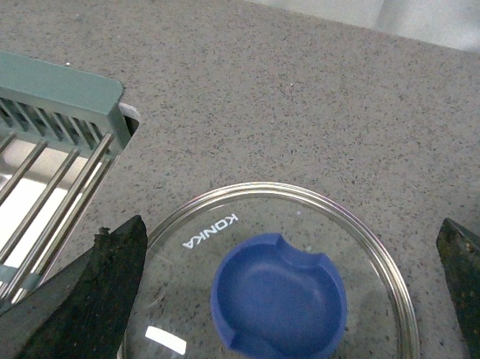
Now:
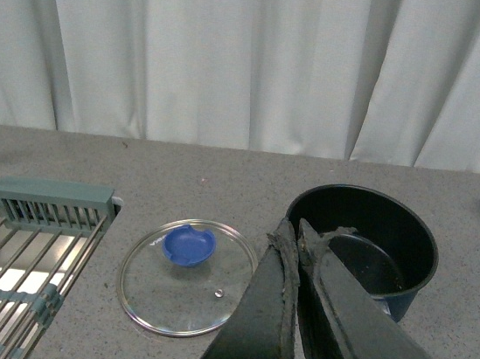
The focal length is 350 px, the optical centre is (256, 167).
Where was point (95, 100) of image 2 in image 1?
out of view
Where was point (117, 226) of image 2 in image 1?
[123, 174]
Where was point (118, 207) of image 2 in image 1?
[133, 122]
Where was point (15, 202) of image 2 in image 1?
out of view
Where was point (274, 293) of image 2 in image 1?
on the gripper
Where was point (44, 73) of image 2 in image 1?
out of view
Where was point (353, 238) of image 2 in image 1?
out of view
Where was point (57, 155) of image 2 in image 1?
[32, 4]
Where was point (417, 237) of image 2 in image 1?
out of view
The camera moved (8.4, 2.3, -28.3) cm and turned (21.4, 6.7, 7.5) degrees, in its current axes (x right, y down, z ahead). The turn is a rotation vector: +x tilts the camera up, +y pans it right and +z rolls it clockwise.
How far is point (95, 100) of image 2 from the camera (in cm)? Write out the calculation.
In image 1: out of view, so can't triangulate
Depth by eye ≈ 66.0 cm
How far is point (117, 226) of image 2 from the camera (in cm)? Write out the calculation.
In image 1: (123, 174)
Lens distortion: small
With the camera's turn undone = (123, 174) rotated by (-21.4, -6.7, -7.5) degrees = (70, 341)
Parallax in y = 341 - 226 = 115 px
Pixels from centre = 341 - 167 = 174 px
Depth = (focal length · move down - pixels from centre · move ahead) / parallax = (350 · 2.3 - 174 · (-28.3)) / 115 = (805 - (-4924.2)) / 115 = 5729.2 / 115 = 49.8 cm
